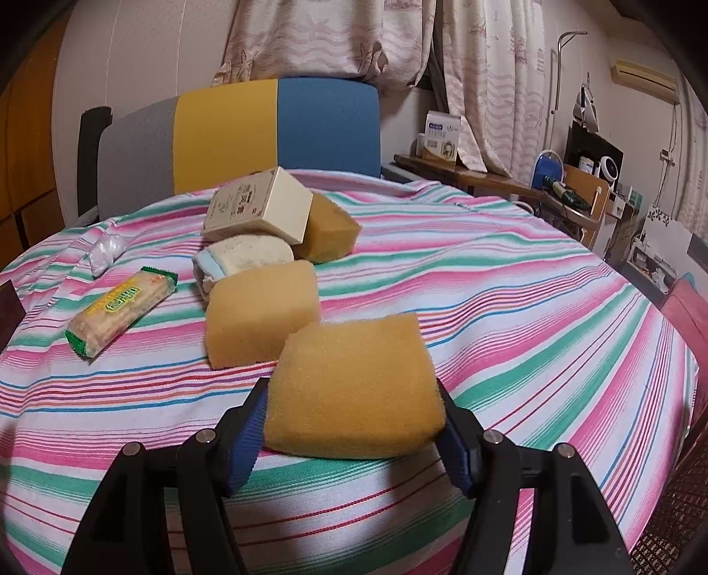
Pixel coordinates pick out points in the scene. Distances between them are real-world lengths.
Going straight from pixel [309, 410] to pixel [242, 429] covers 27 mm.
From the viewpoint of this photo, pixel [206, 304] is 193 mm away.
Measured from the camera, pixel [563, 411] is 123 mm away.
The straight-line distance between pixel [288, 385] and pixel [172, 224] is 376 mm.
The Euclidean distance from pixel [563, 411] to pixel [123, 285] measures 341 mm.
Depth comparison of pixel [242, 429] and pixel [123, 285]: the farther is pixel [123, 285].
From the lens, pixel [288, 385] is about 104 mm away.
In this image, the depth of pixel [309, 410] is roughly 96 mm.
